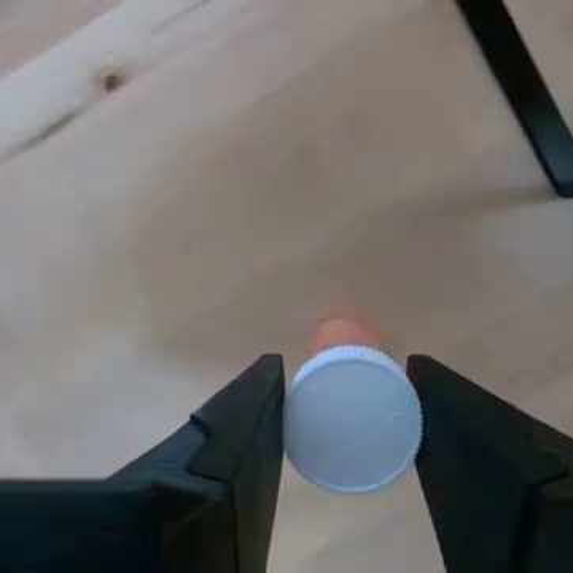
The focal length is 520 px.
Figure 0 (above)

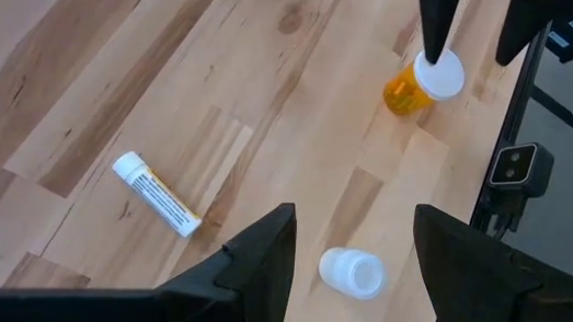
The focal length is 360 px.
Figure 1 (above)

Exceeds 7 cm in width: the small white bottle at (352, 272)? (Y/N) N.
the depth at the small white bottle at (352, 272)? Around 24.4 cm.
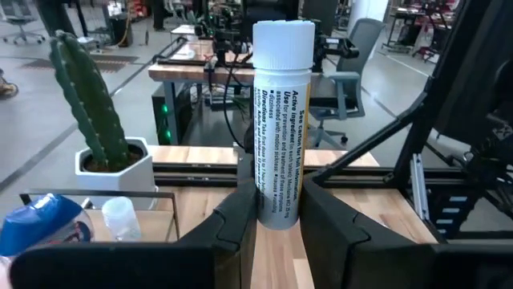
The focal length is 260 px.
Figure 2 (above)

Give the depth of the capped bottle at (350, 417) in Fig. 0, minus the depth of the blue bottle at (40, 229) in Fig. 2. -15.2 cm.
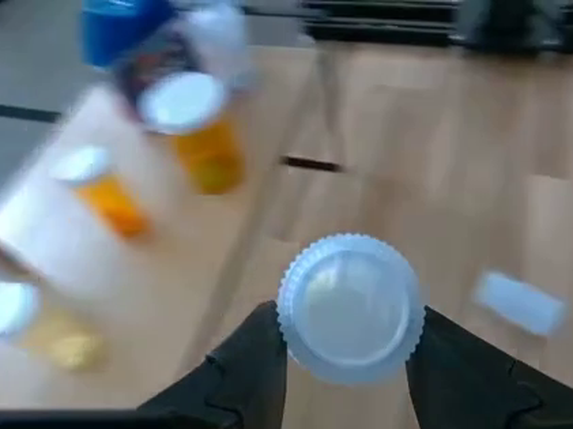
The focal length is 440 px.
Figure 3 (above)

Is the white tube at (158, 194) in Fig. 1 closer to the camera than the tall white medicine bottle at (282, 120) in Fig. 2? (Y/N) N.
